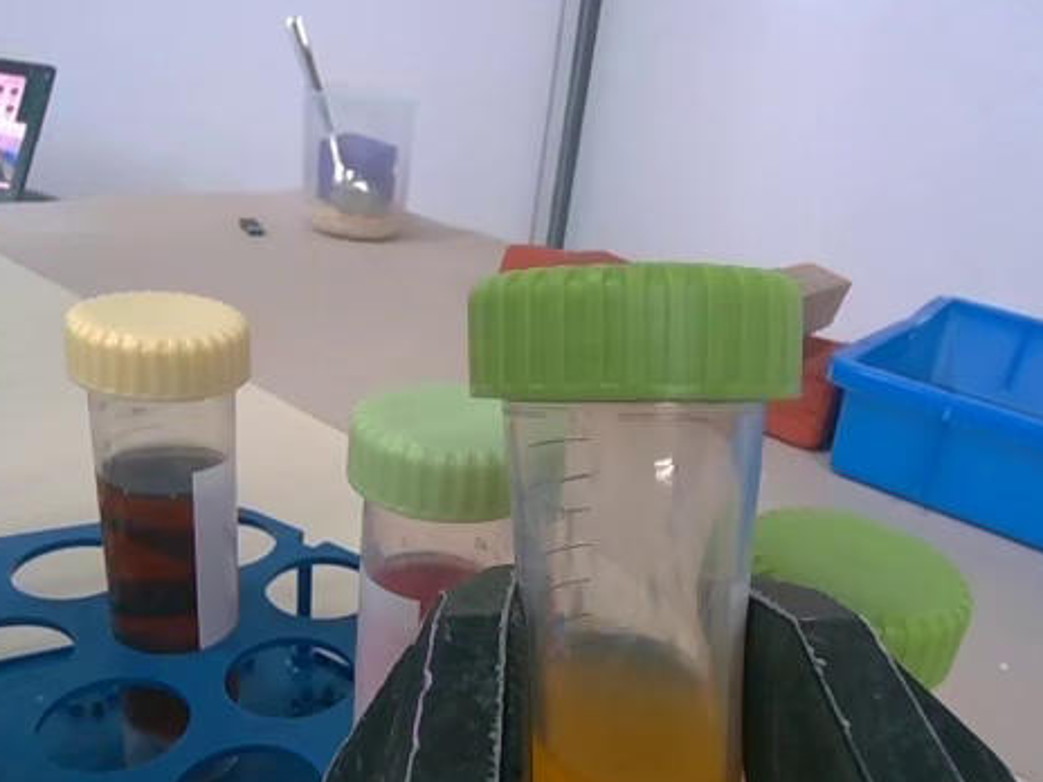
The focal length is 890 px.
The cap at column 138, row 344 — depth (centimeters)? 17.0 centimeters.
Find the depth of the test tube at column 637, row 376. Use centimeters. 7.3 centimeters or so.
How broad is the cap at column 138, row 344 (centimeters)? Looks like 3.4 centimeters.
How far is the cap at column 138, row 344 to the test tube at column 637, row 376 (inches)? roughly 5.2 inches
